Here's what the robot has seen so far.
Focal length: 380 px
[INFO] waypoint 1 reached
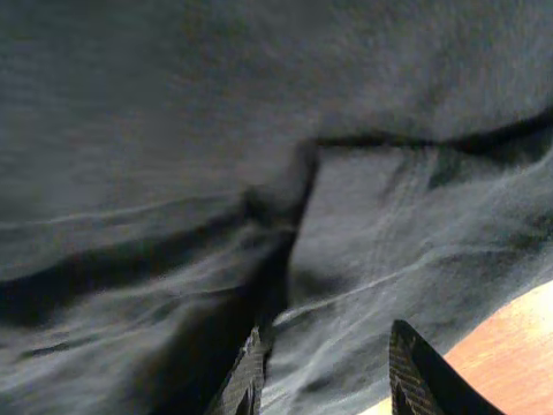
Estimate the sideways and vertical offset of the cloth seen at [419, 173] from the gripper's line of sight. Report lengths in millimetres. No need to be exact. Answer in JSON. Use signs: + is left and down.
{"left_mm": -21, "down_mm": -42}
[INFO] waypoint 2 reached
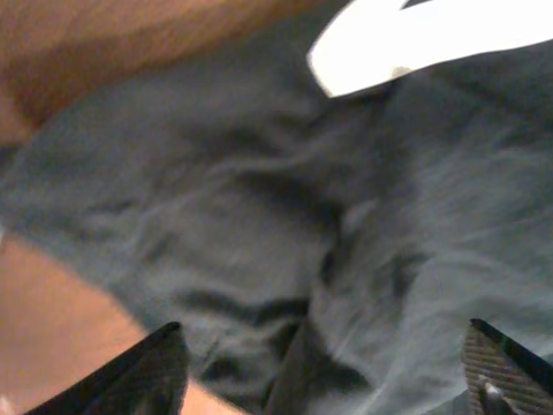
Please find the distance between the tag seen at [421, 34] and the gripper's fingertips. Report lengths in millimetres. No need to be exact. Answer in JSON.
{"answer_mm": 82}
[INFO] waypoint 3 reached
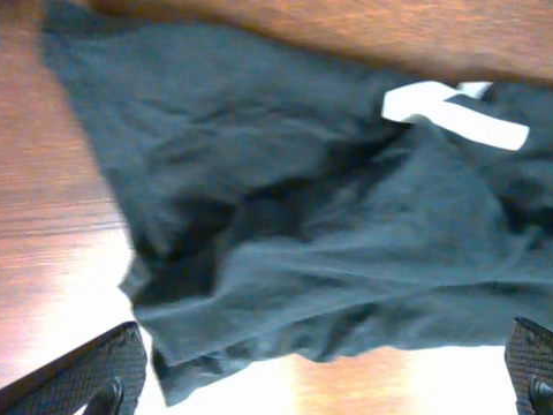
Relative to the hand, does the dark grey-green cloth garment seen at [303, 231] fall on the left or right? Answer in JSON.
{"answer": "left"}
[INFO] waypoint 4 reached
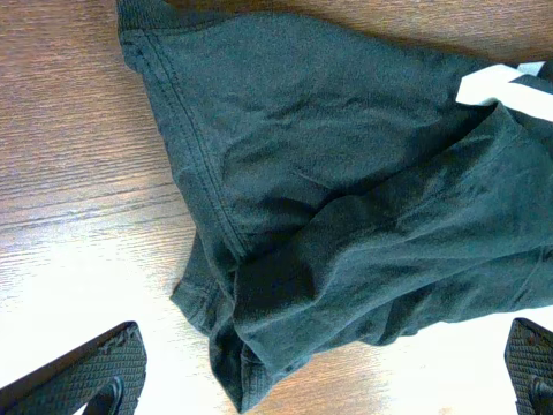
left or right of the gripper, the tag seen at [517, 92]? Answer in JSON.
{"answer": "right"}
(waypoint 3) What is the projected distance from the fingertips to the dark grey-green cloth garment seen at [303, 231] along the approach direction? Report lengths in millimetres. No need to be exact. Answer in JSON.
{"answer_mm": 93}
